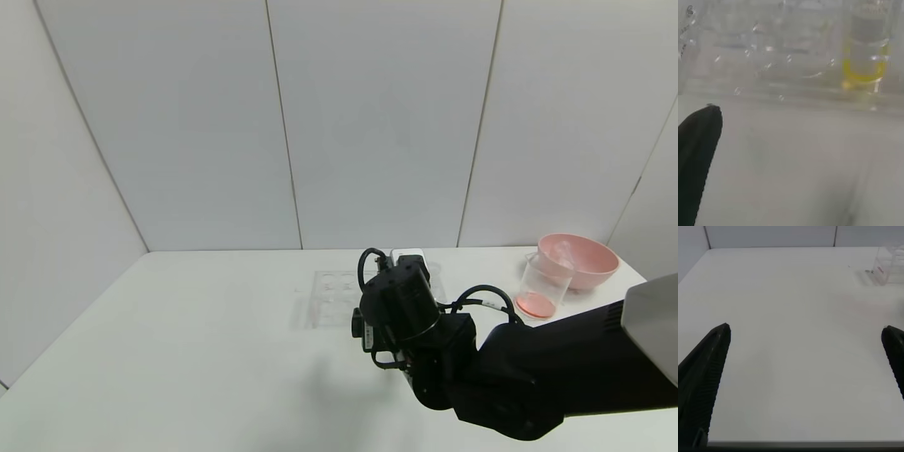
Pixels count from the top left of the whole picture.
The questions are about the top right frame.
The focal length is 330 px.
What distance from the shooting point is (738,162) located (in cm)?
22.4

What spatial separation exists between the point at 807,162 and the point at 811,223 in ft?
0.13

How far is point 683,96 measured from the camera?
0.25m

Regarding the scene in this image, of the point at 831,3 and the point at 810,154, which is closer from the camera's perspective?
the point at 810,154

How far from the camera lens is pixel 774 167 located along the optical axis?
218mm

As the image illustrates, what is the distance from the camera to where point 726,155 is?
0.746 ft

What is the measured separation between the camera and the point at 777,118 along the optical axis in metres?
0.23

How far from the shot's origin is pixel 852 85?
0.726ft

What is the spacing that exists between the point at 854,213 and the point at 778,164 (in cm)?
5.9

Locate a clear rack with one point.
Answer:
[747, 19]

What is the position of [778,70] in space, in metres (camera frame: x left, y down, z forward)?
(0.008, -0.031, 0.245)

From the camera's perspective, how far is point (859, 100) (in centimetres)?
22.9

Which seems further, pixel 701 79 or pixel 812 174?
pixel 701 79

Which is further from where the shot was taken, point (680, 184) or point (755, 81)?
point (755, 81)

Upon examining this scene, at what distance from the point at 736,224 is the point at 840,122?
9.6cm

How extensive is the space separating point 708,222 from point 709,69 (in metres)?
0.11

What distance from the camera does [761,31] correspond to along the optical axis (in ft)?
0.83

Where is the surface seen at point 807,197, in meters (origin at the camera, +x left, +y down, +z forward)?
(-0.011, 0.054, 0.207)
